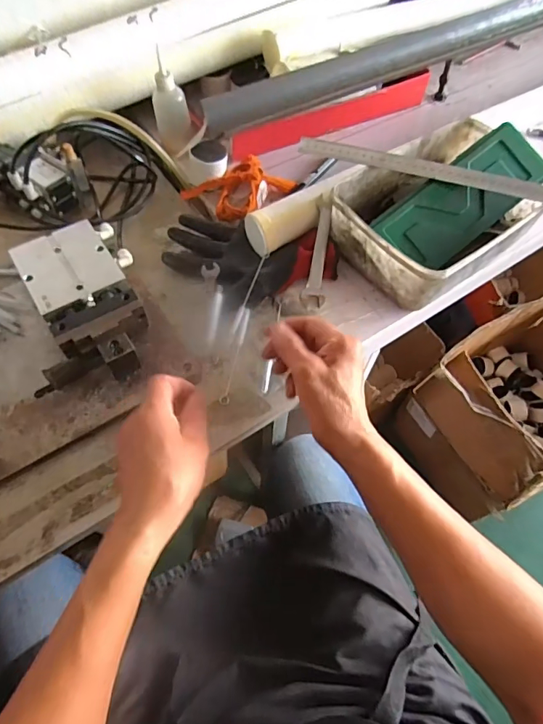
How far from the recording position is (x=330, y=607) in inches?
20.06

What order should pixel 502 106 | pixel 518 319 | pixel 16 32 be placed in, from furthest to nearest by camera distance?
pixel 518 319 > pixel 502 106 > pixel 16 32

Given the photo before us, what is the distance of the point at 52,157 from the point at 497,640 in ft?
2.259

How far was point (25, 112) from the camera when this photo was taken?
60.6cm

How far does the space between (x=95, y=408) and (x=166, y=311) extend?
0.476ft

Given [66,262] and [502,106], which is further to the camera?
[502,106]

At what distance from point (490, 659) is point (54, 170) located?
69.6cm

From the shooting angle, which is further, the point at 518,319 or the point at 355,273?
the point at 518,319

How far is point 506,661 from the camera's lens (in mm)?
329

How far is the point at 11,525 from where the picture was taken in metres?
0.412

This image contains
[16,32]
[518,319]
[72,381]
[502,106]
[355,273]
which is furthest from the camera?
[518,319]

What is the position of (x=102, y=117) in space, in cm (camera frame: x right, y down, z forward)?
(-20.9, -30.2, 55.3)

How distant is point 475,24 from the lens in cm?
72.0

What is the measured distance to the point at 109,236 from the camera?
56.2 cm

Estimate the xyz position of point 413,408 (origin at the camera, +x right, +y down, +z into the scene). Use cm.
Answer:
(34.5, 11.2, 108.5)

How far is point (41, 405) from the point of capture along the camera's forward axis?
0.463 metres

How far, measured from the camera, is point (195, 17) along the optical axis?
64.3cm

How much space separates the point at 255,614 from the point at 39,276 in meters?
0.458

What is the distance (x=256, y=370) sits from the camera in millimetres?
497

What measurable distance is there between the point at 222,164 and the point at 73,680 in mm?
571

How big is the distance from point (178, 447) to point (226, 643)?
0.287 meters

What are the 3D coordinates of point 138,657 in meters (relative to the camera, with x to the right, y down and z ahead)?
(-0.150, 0.332, 0.502)

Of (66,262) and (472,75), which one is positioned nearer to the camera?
(66,262)
